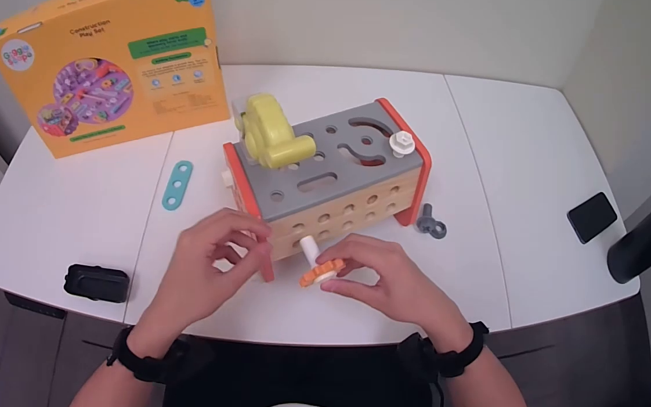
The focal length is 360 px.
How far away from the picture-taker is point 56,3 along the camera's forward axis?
14.93 inches

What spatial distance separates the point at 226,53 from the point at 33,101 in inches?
16.19

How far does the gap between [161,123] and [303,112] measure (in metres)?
0.29

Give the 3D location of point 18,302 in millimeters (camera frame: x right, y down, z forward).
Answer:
(-554, 210, 464)

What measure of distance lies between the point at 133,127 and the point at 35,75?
0.23 metres

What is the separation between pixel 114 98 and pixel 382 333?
0.61 meters

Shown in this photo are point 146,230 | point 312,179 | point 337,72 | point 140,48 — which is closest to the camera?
point 312,179

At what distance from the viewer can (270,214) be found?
1.331ft

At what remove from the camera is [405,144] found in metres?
0.43

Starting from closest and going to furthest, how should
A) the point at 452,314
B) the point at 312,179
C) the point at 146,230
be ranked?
the point at 452,314 < the point at 312,179 < the point at 146,230

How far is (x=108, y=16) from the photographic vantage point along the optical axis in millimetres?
412

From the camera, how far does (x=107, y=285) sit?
458mm

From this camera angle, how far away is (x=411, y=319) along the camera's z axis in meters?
0.37

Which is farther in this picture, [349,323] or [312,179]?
[349,323]

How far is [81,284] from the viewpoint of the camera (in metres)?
0.45

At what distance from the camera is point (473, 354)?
35.8 centimetres

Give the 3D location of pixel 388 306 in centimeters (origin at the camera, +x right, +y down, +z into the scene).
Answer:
(6.9, 11.0, 36.7)

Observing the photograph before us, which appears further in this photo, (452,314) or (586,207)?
(586,207)

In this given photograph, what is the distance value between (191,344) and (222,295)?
9.5cm

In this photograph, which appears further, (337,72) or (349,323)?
(337,72)

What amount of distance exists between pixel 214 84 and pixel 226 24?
0.469ft

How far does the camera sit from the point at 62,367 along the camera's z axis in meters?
0.94

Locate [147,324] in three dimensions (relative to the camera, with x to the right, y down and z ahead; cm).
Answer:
(-17.6, 12.9, 31.8)
